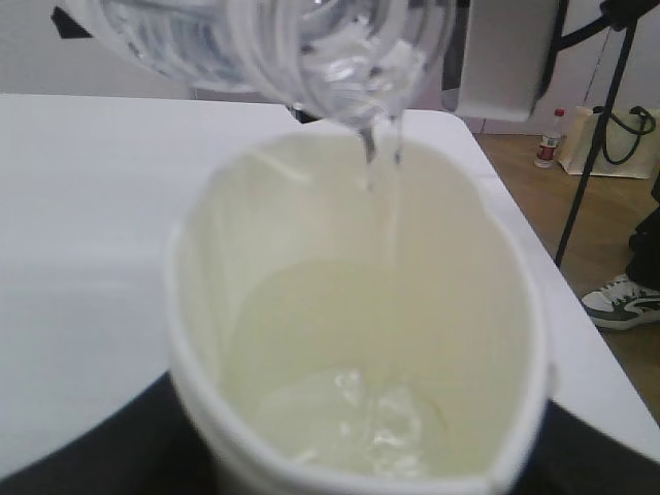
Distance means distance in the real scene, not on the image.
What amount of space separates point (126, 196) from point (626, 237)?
4.968ft

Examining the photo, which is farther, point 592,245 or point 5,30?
point 592,245

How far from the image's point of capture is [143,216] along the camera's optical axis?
330 millimetres

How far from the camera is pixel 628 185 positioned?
176.1 centimetres

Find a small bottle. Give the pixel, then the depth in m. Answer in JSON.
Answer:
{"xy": [549, 139], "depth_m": 1.850}

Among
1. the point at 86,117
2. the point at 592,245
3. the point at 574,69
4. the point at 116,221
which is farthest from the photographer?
the point at 574,69

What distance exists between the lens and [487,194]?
0.38 meters

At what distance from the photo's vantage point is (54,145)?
0.40 metres

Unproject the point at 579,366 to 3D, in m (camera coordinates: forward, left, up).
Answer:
(0.250, -0.121, -0.066)

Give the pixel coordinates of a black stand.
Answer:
(598,133)

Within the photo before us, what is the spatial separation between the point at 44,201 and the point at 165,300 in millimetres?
135

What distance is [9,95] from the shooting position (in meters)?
0.48

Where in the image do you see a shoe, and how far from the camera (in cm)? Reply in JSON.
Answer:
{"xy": [623, 305], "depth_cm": 113.8}

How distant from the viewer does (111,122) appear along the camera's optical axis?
0.45 metres

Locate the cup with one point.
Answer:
[257,258]

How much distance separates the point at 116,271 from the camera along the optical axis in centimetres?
28.4

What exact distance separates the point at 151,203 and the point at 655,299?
1.18 m

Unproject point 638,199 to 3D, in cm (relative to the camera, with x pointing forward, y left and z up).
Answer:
(168.2, -101.4, 10.2)

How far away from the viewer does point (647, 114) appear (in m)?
1.73

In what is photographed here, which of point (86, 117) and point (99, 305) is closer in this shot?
point (99, 305)

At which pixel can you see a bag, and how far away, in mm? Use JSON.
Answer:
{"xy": [619, 133], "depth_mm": 1747}

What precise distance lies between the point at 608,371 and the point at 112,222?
292 millimetres
